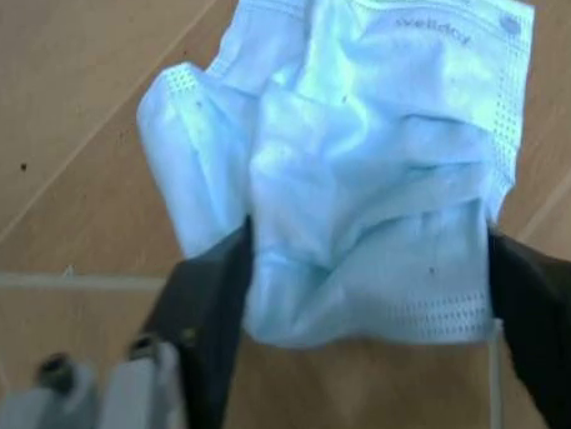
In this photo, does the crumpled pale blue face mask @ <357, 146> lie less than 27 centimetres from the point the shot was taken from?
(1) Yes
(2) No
1
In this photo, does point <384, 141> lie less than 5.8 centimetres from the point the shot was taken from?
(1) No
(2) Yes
1
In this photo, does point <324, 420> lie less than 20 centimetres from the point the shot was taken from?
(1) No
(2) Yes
2
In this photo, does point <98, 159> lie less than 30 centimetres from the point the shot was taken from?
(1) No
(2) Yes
2
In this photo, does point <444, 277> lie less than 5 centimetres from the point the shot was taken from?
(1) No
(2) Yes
1
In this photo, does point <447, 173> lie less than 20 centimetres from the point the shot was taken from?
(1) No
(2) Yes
2
